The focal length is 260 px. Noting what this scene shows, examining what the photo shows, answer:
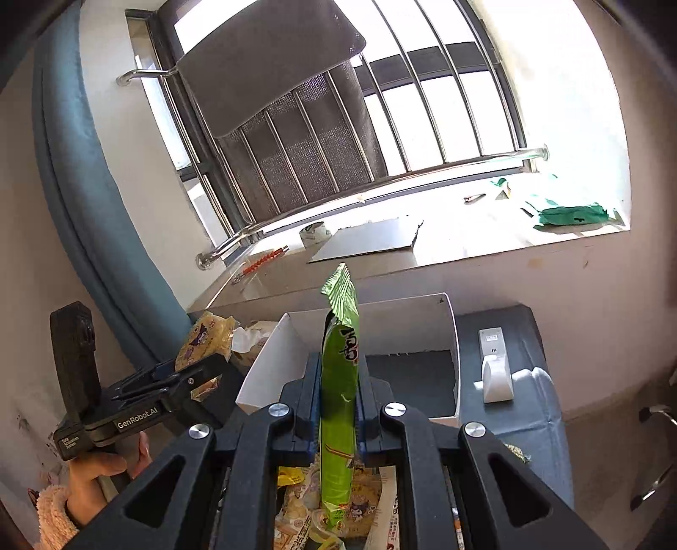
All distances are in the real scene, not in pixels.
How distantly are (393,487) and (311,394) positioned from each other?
8.78 inches

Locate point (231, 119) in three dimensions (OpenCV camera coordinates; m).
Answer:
(-0.369, -0.625, 0.736)

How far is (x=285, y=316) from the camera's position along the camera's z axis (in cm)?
47.6

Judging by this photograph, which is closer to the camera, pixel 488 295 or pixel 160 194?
pixel 488 295

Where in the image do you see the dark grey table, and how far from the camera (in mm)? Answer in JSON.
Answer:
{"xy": [533, 406], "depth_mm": 252}

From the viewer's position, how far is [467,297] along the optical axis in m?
0.45

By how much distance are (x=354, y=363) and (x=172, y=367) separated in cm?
23.4

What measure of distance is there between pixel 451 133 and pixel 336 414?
0.84m

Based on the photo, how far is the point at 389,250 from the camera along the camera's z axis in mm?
543

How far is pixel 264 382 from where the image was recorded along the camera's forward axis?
39.3 centimetres

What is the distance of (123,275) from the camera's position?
0.52 meters

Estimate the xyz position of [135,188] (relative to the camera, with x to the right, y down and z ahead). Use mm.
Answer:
(-638, -335, 610)

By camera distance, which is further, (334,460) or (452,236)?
(452,236)

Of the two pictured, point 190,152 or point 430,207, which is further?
point 190,152

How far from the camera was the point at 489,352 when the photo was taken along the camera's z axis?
13.67 inches

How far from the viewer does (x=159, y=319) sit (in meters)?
0.60

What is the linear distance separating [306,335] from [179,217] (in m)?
0.68

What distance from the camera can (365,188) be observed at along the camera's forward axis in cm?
81.6
